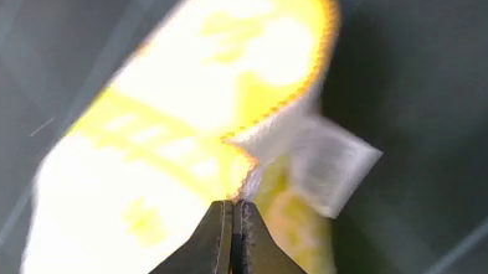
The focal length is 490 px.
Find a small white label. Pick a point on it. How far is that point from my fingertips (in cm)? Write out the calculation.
Where the fingertips would meet: at (232, 214), depth: about 14.9 cm
Small white label: at (332, 159), depth: about 20.5 cm
Ahead = object depth - fingertip depth = 20.5 - 14.9 = 5.6 cm
Right of the fingertips: about 4.1 cm
Down from the fingertips: about -1.6 cm
Distance = sqrt(ahead^2 + right^2 + down^2) = sqrt(5.6^2 + 4.1^2 + (-1.6)^2) = 7.1 cm
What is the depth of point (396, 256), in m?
0.208
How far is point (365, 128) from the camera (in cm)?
21.2
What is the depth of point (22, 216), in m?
0.349
